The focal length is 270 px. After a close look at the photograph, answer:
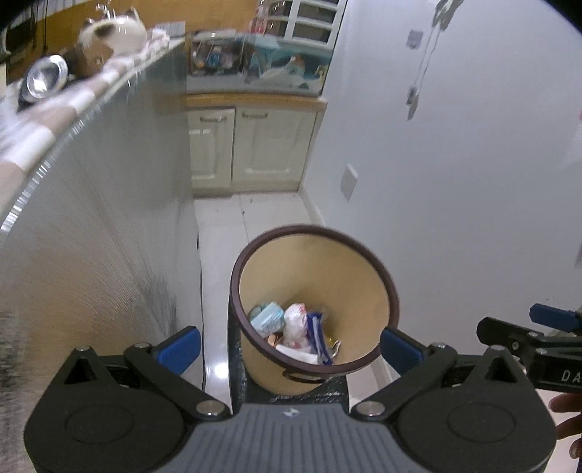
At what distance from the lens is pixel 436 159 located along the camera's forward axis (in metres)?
0.517

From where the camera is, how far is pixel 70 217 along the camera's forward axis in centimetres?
12.0

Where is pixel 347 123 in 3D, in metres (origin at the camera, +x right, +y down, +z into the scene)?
(0.197, -0.498, 0.849)

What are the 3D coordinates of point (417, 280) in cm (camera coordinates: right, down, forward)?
(31.9, 3.7, 63.5)

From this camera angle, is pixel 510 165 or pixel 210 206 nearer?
pixel 510 165

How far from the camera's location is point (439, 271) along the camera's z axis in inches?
21.90

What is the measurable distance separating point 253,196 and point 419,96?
0.904 metres

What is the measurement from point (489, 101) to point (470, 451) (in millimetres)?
573

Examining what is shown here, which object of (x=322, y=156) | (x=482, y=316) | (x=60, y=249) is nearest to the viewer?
(x=60, y=249)

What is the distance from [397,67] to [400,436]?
80.6cm

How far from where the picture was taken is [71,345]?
0.352 feet

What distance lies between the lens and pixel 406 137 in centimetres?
59.4

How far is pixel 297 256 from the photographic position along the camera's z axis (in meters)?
0.474

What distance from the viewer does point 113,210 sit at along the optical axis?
0.195 meters

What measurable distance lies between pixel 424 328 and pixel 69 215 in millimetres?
706

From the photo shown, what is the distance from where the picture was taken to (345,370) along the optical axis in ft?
1.016

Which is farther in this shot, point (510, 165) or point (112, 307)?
point (510, 165)

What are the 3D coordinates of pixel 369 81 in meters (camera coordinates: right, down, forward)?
(0.244, -0.572, 0.678)

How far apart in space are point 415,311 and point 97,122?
0.722 meters

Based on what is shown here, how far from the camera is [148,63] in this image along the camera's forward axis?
26.6 cm

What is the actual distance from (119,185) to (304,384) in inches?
13.85

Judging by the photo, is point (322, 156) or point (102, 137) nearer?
point (102, 137)

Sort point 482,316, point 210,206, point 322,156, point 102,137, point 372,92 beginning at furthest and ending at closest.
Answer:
point 210,206 > point 322,156 > point 372,92 > point 482,316 > point 102,137
